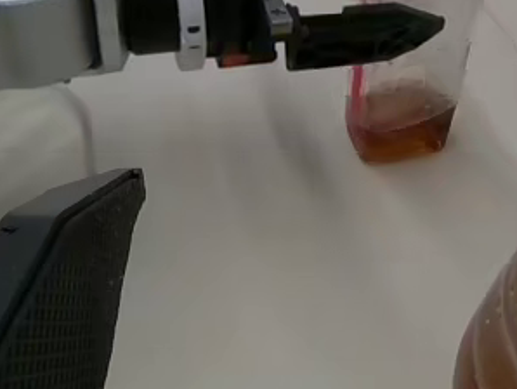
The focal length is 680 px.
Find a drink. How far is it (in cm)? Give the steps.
Location: (401, 124)
Edge pixels: (349, 133), (454, 111)
Size in the image = sqrt((454 - 349)^2 + (133 - 111)^2) = 107 px
Real size: about 5.8 cm
Depth = focal length * real size / size in the image = 680 * 5.8 / 107 = 36.9 cm
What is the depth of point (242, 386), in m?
0.287
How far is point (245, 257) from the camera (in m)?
0.334
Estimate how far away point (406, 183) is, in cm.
37.1
